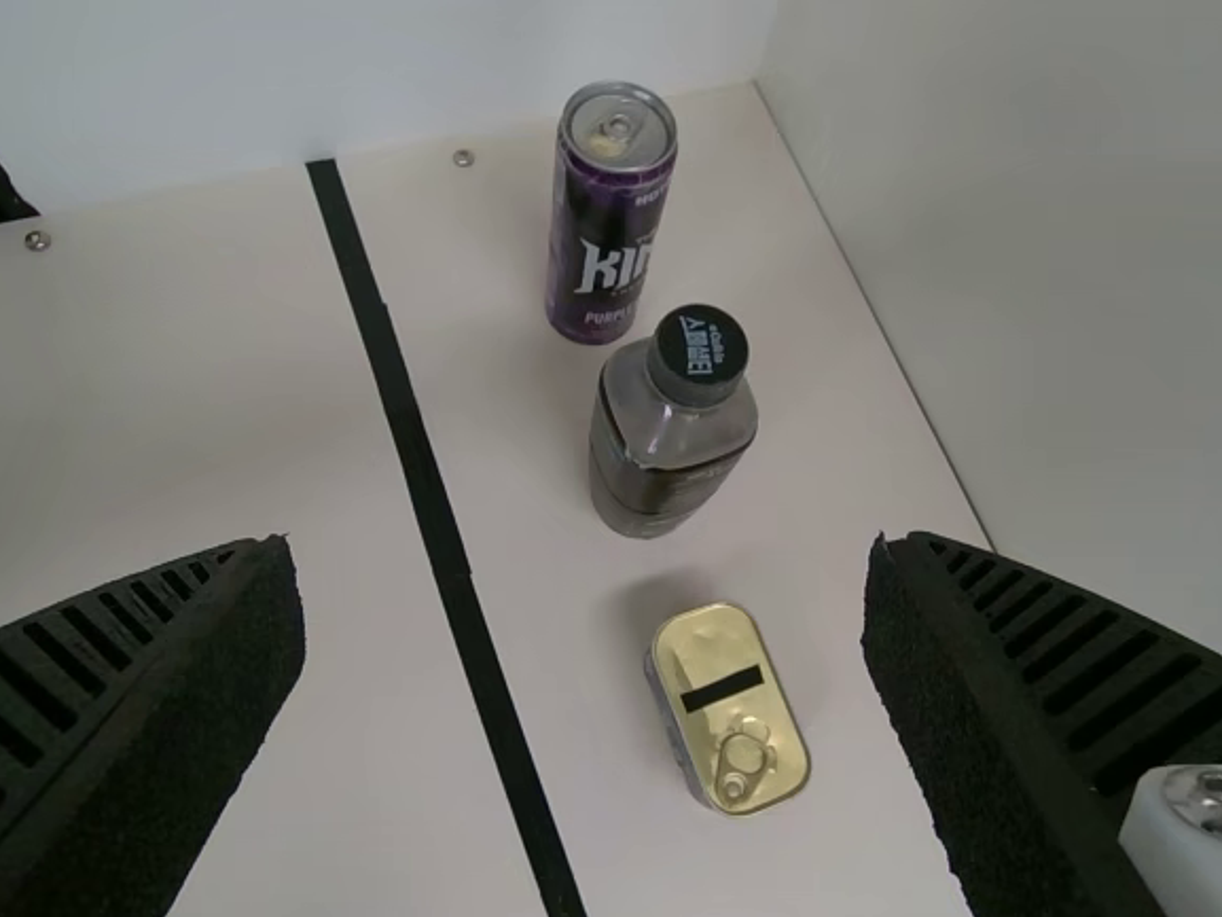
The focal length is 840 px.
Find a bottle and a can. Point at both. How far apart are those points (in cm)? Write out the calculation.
Bottle: at (676, 420), depth ≈ 35.4 cm
Can: at (615, 130), depth ≈ 38.5 cm
Gap in the image plane ≈ 14.1 cm
Depth gap = 38.5 − 35.4 = 3.1 cm
Total distance = √(gap in the image plane² + depth gap²) = √(14.1² + 3.1²) = 14.4 cm
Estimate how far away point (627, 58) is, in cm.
55.2
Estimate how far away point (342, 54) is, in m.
0.47
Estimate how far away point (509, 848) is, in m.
0.41
